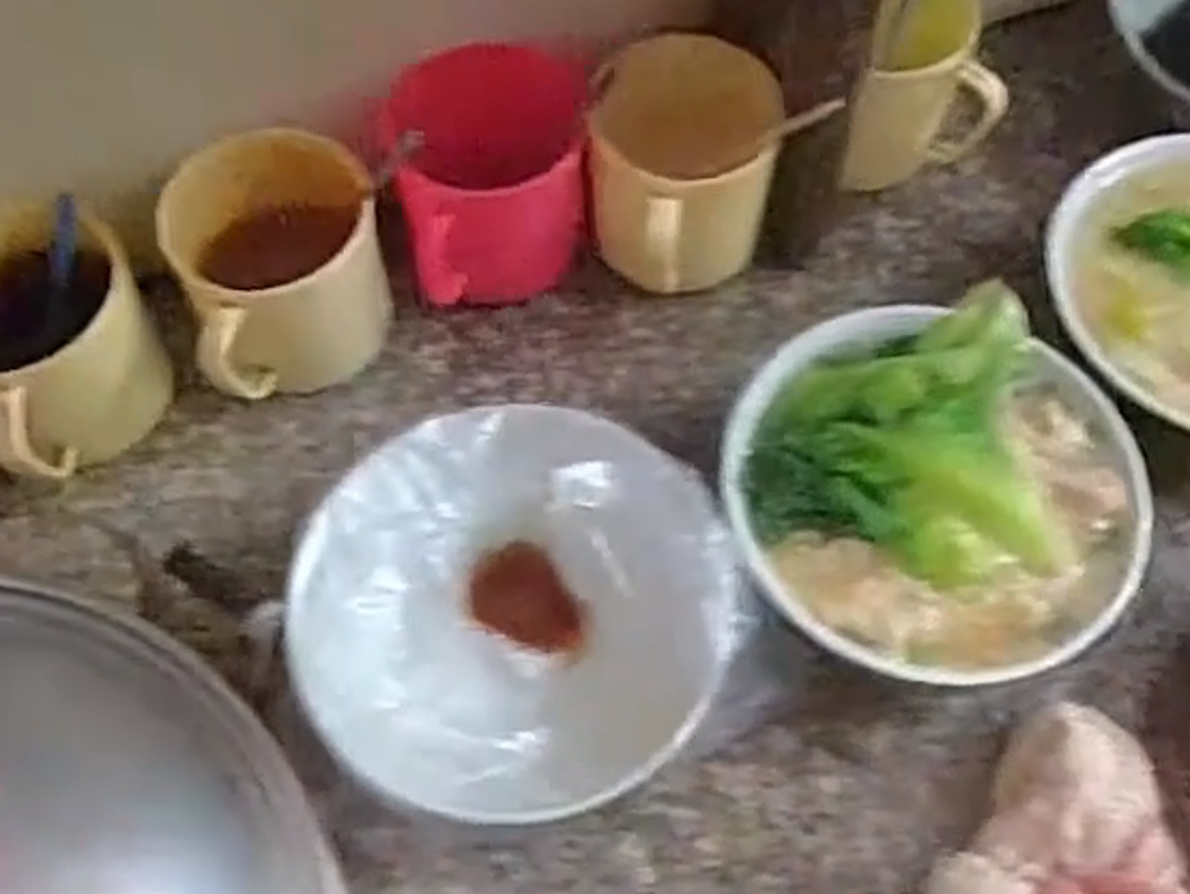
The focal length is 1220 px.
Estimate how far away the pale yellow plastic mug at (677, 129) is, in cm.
62.1
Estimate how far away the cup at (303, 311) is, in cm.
61.1
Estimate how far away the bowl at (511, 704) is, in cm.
53.6
